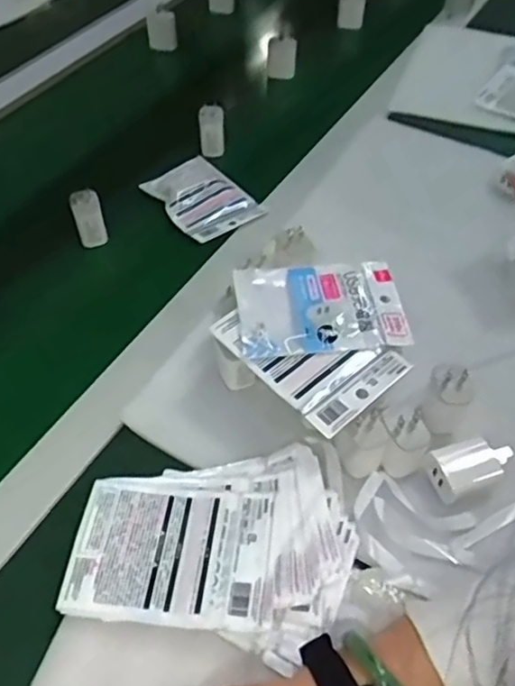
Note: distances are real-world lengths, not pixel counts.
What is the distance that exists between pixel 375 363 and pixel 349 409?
1.94 inches

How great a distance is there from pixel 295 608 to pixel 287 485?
0.085 metres

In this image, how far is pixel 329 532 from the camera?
0.441 metres

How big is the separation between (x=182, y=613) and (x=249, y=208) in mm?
453

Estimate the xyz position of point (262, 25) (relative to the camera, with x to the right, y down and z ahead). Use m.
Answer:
(0.009, -0.609, 1.197)

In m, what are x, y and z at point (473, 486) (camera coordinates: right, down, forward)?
(0.162, 0.108, 0.459)

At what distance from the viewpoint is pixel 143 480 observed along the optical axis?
483 millimetres

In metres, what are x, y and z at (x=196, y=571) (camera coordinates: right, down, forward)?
(-0.043, 0.160, 0.429)

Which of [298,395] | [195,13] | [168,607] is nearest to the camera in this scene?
[168,607]

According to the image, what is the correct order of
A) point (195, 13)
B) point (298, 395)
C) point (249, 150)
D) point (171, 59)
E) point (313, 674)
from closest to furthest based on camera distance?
point (313, 674) → point (298, 395) → point (171, 59) → point (195, 13) → point (249, 150)

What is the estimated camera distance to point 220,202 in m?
0.715

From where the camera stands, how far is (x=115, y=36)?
984mm

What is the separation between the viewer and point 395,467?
49.1 cm

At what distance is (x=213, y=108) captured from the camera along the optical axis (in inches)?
30.22

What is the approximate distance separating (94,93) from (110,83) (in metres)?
0.029

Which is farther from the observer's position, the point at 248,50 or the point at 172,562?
the point at 248,50

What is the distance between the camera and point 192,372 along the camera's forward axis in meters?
0.550

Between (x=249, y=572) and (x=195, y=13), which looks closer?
(x=249, y=572)

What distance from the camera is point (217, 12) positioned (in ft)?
3.481

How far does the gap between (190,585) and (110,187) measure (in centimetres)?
48.2

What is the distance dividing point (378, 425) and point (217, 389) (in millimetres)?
151

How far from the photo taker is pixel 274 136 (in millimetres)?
1308
